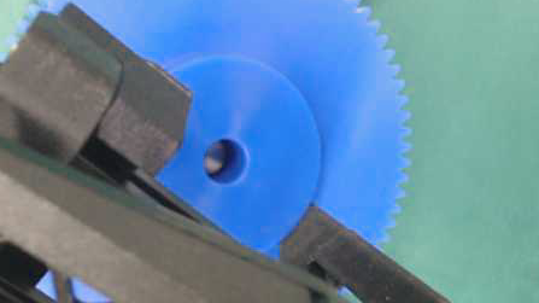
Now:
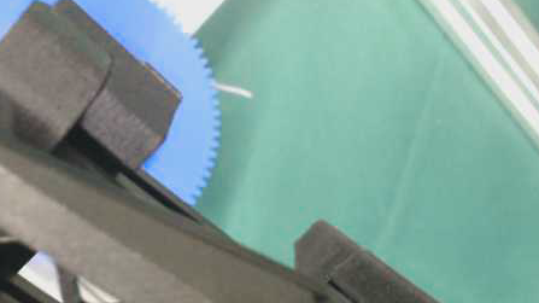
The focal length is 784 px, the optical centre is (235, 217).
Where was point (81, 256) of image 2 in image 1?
moved
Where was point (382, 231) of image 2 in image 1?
[491, 183]
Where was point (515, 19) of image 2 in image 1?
out of view
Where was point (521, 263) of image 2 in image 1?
out of view
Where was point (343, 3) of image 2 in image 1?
out of view
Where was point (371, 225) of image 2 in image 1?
[478, 177]
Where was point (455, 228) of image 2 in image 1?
out of view
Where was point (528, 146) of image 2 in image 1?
out of view
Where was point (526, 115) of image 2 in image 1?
out of view
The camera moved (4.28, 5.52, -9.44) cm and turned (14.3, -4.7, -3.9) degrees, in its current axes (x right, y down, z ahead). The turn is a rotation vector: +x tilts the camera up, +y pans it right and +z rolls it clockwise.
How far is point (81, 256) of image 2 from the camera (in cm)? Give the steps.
Same point in image 1: it moved, so can't triangulate
Estimated depth ≈ 9.1 cm
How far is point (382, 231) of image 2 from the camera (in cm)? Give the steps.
Same point in image 1: (491, 183)
Lens distortion: small
Without the rotation = (491, 183) rotated by (-14.3, 4.7, 3.9) degrees = (567, 404)
Shift in x = 567 - 382 = 185 px
Pixels from centre = 567 - 235 = 332 px
Depth = (focal length · move right - pixels from centre · move ahead) / shift = (784 · 4.28 - 332 · (-9.44)) / 185 = (3355.52 - (-3134.08)) / 185 = 6489.6 / 185 = 35.1 cm
